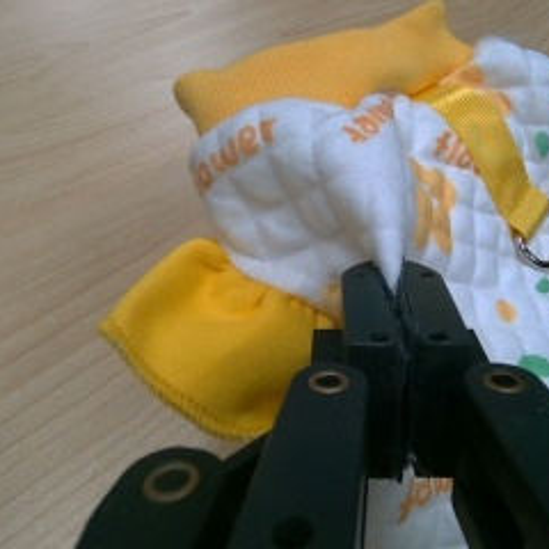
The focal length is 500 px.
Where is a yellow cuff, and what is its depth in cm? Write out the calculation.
Pixel: (209, 332)
Edge pixels: (169, 400), (249, 280)
Size in pixels = sqrt((249 - 169)^2 + (400 - 280)^2) = 144 px
Physical size: about 3.4 cm
Distance = focal length * physical size / size in pixels = 500 * 3.4 / 144 = 11.8 cm
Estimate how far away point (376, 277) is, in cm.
9.7
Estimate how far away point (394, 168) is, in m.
0.104
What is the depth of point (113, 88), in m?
0.274
